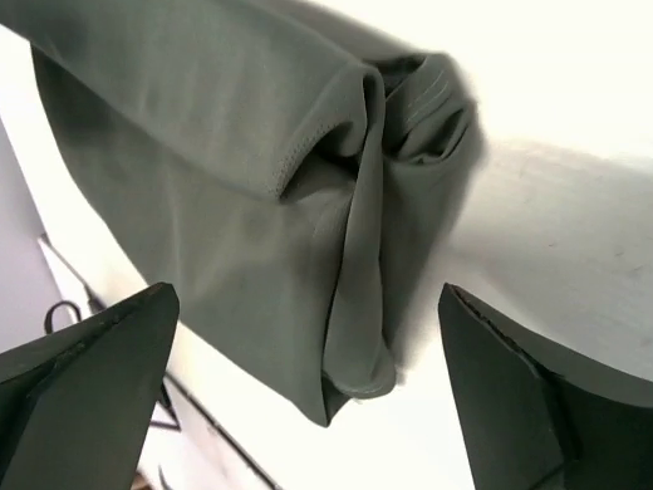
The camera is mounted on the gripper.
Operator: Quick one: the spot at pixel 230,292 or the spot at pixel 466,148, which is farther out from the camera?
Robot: spot at pixel 230,292
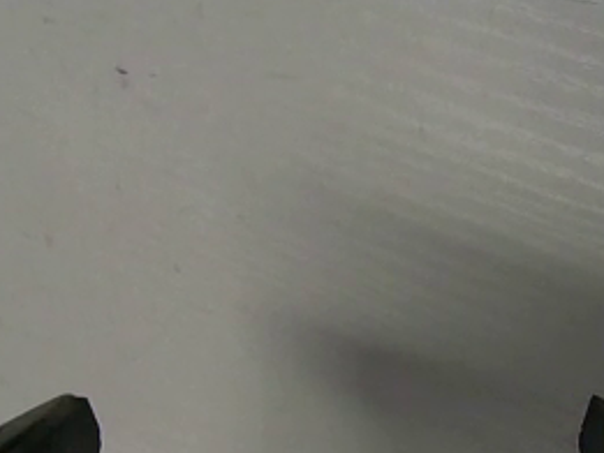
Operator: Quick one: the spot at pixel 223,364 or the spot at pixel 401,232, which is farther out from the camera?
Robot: spot at pixel 223,364
